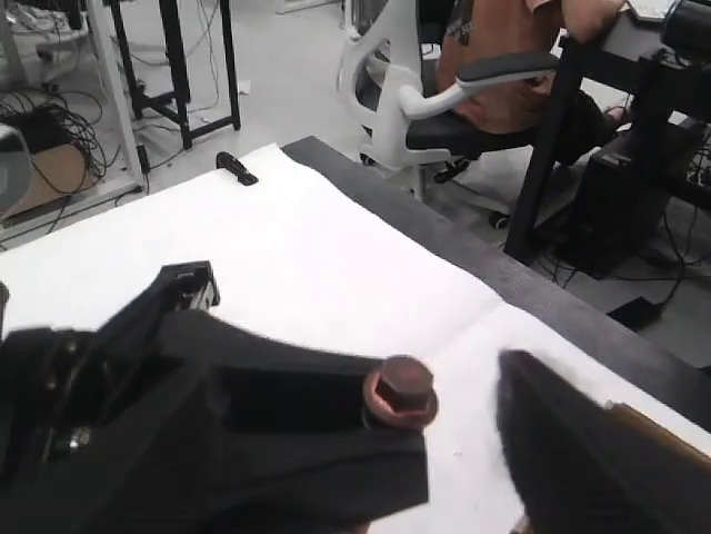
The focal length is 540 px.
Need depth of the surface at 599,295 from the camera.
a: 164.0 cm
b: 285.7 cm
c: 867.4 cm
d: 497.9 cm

a

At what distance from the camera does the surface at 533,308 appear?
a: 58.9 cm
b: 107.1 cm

a

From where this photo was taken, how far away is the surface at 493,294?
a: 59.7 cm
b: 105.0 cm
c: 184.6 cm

a

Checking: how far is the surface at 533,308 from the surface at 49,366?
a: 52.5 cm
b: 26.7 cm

a

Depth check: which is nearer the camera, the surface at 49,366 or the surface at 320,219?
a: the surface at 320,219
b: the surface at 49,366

b

